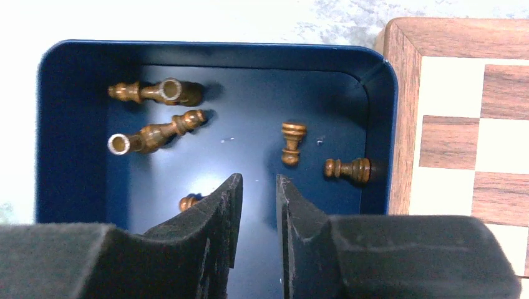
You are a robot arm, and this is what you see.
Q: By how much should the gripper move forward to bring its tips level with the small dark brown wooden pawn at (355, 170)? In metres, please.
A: ~0.016 m
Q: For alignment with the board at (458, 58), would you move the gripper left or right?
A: right
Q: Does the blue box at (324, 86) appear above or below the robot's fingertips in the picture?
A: above
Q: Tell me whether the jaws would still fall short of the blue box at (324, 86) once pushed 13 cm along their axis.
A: no
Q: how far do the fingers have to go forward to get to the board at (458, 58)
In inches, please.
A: ~2.1 in
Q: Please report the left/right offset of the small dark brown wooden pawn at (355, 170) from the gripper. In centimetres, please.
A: right by 5.9 cm
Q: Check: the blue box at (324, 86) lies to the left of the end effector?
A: no
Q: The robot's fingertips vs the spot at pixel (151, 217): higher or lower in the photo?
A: higher
